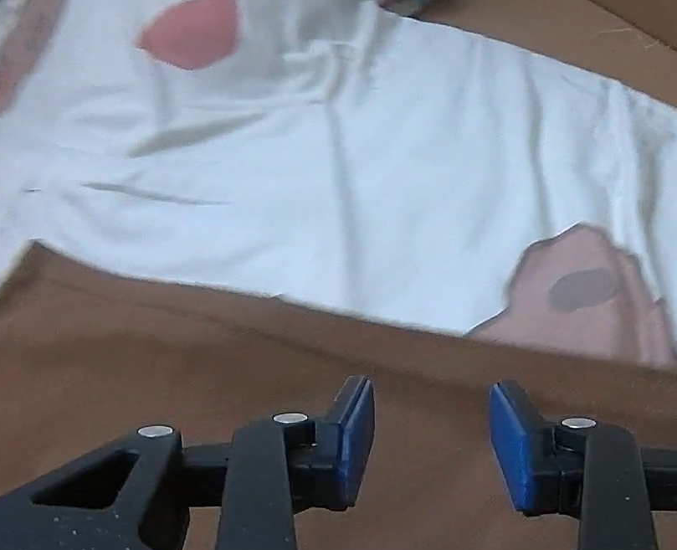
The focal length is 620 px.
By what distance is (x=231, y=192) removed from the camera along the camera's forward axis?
0.339m

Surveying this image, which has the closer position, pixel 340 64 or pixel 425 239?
pixel 425 239

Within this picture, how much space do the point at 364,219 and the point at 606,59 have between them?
0.217m

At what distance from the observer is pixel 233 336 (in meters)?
0.288

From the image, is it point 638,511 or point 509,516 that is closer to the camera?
point 638,511

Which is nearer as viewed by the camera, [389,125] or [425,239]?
[425,239]

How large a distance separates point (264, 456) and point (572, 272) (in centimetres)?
22.5

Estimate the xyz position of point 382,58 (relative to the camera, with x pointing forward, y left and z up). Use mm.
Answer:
(379, -25, 136)

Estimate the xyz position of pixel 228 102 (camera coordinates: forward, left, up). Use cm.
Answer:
(37.1, 7.0, 10.4)

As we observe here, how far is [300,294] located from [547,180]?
13.7 cm

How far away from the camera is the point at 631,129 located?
0.311 meters

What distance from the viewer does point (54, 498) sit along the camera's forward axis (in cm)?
7.7

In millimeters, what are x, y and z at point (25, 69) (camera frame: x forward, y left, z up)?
(412, 241, 147)

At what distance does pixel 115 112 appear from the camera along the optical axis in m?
0.369

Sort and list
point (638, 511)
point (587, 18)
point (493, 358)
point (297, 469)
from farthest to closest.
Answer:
point (587, 18), point (493, 358), point (297, 469), point (638, 511)

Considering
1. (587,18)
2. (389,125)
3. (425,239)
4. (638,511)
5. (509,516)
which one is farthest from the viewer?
(587,18)

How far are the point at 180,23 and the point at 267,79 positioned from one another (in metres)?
0.071

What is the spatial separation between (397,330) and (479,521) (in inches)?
3.57

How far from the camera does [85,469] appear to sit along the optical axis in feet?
0.266

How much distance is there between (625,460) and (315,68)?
34.1 cm

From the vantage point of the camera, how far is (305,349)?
277 millimetres

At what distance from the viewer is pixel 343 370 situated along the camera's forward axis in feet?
0.881

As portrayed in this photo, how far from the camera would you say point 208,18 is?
1.215 ft
